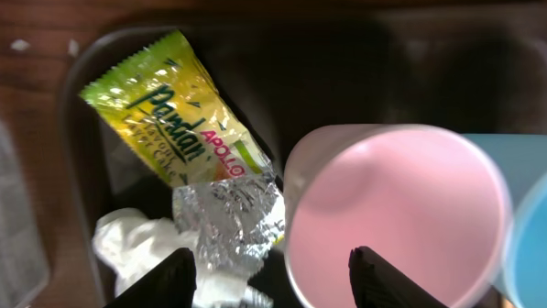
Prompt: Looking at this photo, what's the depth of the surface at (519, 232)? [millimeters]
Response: 101 millimeters

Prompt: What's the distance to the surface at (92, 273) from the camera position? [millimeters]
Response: 177 millimeters

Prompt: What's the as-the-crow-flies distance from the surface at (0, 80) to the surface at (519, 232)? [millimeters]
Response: 239 millimeters

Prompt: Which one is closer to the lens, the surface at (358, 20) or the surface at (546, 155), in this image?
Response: the surface at (546, 155)

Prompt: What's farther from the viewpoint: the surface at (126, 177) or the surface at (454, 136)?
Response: the surface at (126, 177)

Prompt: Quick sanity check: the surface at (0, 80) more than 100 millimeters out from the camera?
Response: yes

